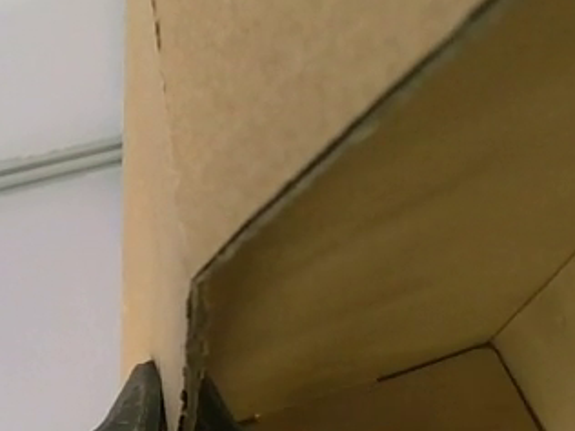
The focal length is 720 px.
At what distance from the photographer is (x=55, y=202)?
3.075 feet

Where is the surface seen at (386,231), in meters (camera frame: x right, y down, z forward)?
(0.026, 0.005, 0.199)

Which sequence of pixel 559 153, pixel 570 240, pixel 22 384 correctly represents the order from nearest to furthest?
1. pixel 559 153
2. pixel 570 240
3. pixel 22 384

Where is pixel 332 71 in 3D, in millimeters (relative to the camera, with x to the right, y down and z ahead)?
(4, -13, 67)

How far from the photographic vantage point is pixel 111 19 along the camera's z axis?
78.2 centimetres

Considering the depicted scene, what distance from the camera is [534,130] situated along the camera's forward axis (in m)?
0.19

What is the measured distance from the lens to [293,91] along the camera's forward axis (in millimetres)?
71

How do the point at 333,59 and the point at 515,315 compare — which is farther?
the point at 515,315

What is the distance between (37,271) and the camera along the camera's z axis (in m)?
0.88

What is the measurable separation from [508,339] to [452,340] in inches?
1.29

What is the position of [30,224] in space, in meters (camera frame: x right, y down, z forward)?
(-0.340, 0.011, 0.914)

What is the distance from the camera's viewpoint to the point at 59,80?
830 mm

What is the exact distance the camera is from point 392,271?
221mm

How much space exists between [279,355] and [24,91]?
26.99 inches

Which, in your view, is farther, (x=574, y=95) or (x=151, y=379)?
(x=574, y=95)

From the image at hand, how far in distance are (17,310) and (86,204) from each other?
0.17m

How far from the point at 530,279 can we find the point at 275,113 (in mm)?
227

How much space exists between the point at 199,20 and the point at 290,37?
1.9 cm

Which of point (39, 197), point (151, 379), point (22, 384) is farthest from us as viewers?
point (39, 197)

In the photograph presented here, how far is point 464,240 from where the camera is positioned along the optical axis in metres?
0.23

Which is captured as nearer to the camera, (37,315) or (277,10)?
(277,10)

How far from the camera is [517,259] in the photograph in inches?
10.02

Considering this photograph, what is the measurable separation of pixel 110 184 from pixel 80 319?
7.96 inches
